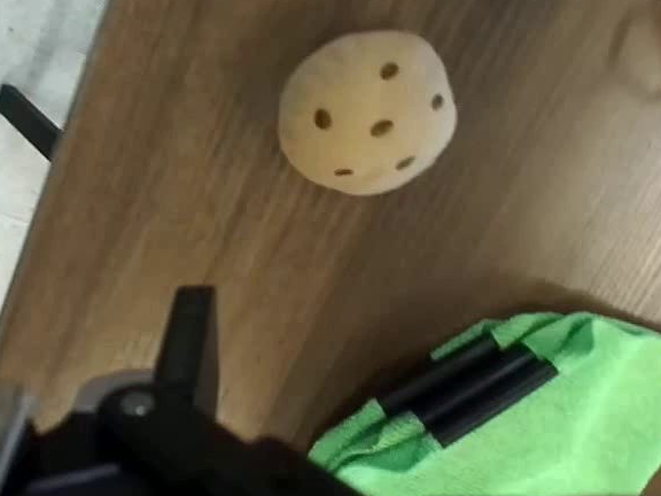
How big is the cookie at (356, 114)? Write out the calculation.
Actual size ≈ 5.8 cm
Endpoints: (276, 135), (452, 91)
Size in the image = √((452 − 276)² + (135 − 91)²) = 181 px
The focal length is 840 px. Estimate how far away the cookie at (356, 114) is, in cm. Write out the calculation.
Distance = focal length × actual size / size in the image = 840 × 5.8 / 181 = 26.9 cm
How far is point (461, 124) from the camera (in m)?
0.292
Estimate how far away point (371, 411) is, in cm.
32.4
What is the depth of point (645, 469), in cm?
34.5
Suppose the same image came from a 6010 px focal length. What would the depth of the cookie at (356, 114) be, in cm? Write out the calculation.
Distance = focal length × actual size / size in the image = 6010 × 5.8 / 181 = 192.6 cm
